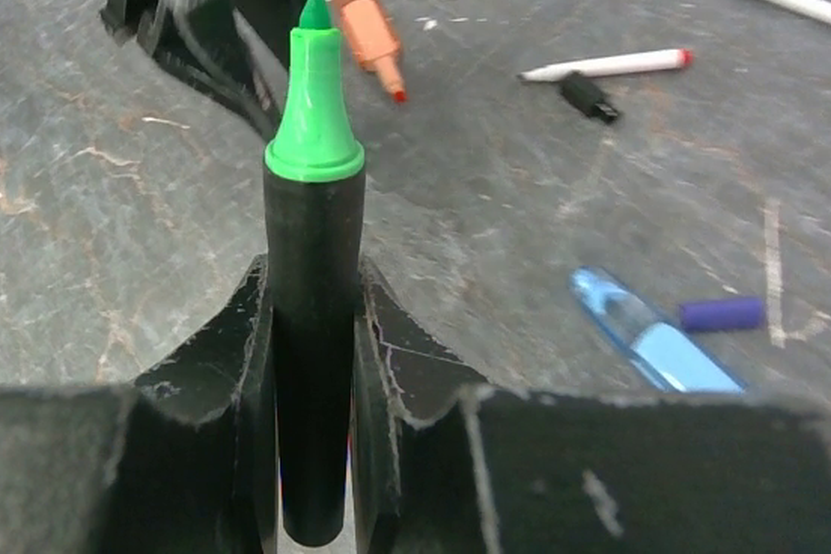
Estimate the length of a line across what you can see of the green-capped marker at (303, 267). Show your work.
Actual size ≈ 1.5 cm
Endpoints: (267, 267), (357, 267)
Size in the image = 357 − 267 = 90 px
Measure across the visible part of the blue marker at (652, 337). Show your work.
Actual size ≈ 2.3 cm
Endpoints: (632, 362), (667, 321)
Size in the image = √((667 − 632)² + (362 − 321)²) = 54 px
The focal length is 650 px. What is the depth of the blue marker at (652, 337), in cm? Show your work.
Depth = focal length × actual size ÷ size in the image = 650 × 2.3 ÷ 54 = 27.7 cm
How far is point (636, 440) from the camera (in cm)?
3.3
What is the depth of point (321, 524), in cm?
12.7
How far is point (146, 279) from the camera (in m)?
0.352
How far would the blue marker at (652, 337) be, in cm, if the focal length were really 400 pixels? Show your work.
Depth = focal length × actual size ÷ size in the image = 400 × 2.3 ÷ 54 = 17.0 cm
